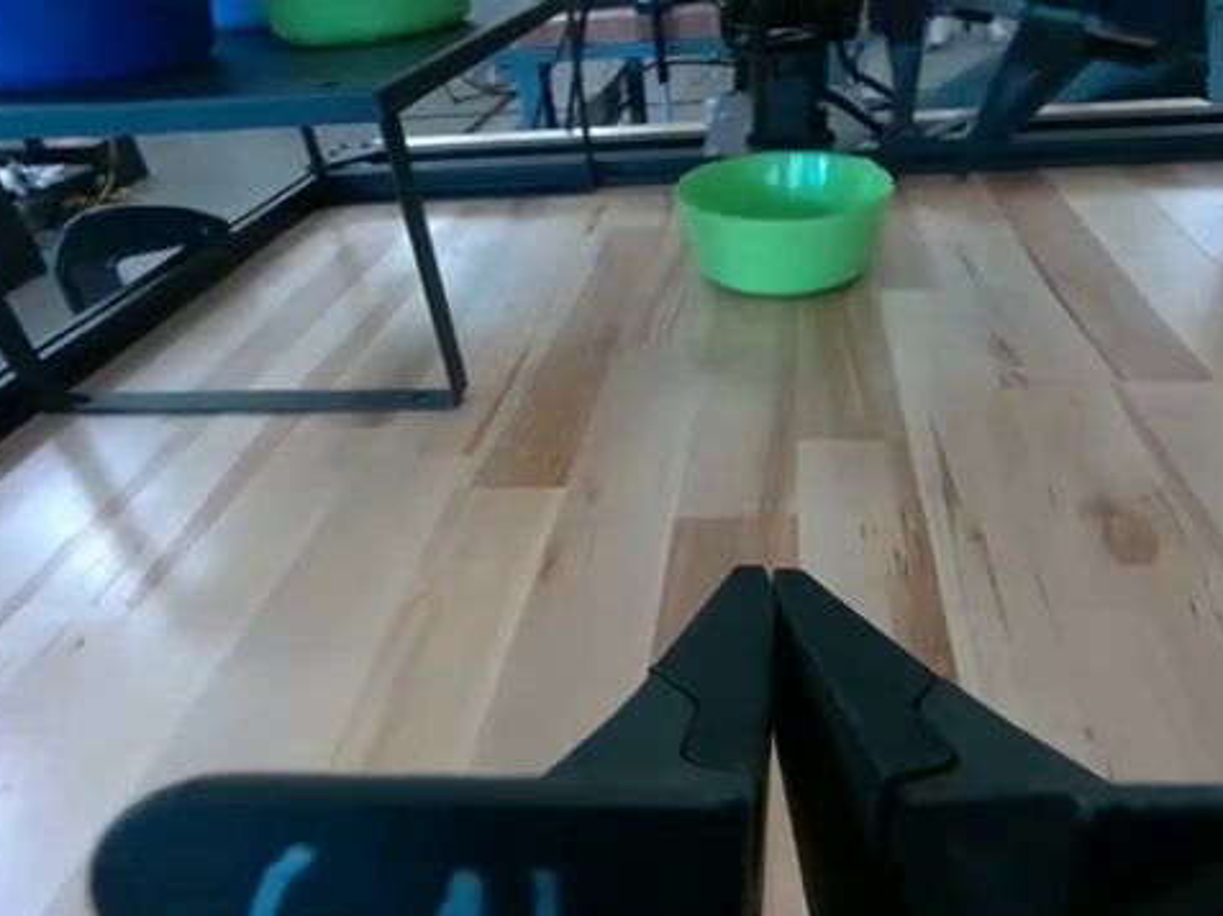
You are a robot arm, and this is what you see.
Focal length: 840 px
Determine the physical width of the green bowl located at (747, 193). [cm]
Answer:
~10.5 centimeters.
